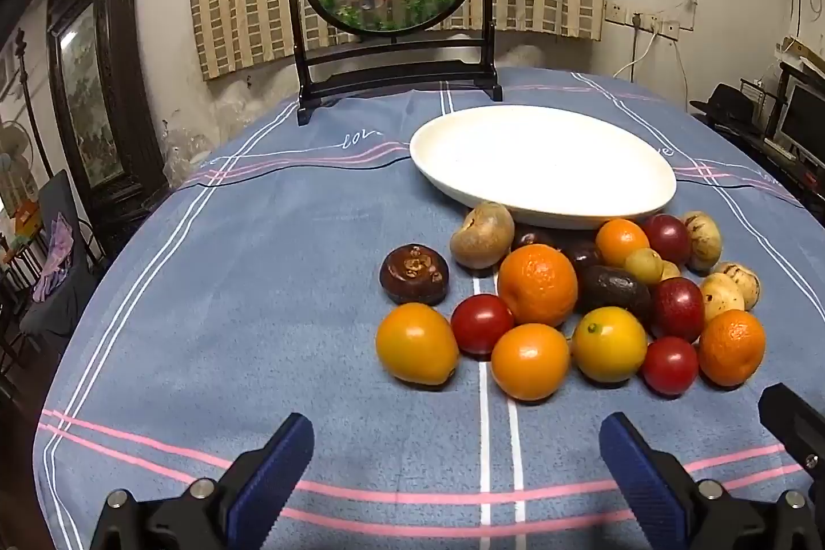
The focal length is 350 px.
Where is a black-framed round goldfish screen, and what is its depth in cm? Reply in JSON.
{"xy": [393, 20], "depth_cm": 45.2}
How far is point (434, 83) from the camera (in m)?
0.602
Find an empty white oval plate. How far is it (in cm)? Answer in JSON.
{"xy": [542, 163], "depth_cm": 32.8}
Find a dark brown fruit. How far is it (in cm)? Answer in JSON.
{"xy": [414, 273], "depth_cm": 20.4}
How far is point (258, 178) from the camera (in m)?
0.337
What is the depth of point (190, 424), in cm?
15.0
